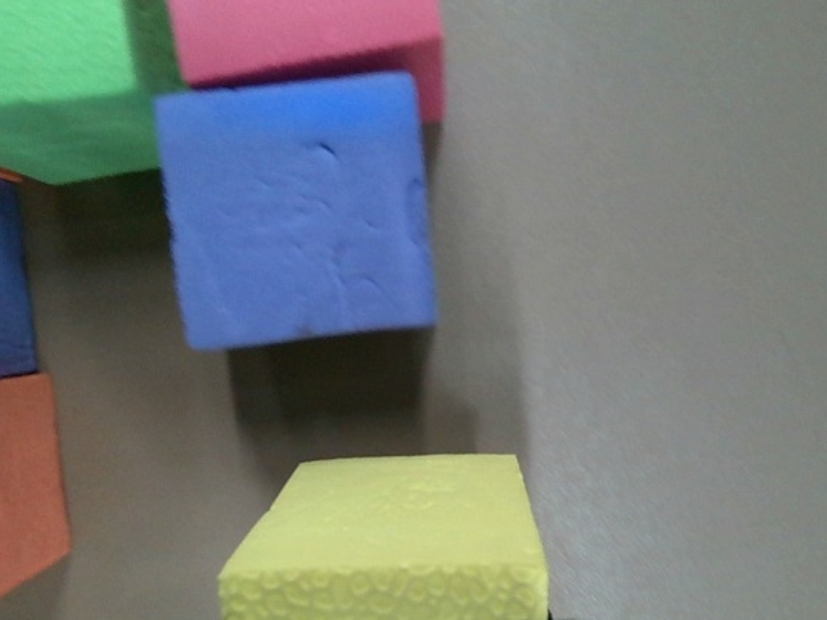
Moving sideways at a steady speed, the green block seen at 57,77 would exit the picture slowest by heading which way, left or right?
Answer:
Right.
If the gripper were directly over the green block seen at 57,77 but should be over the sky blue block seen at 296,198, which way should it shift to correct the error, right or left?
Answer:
Right.
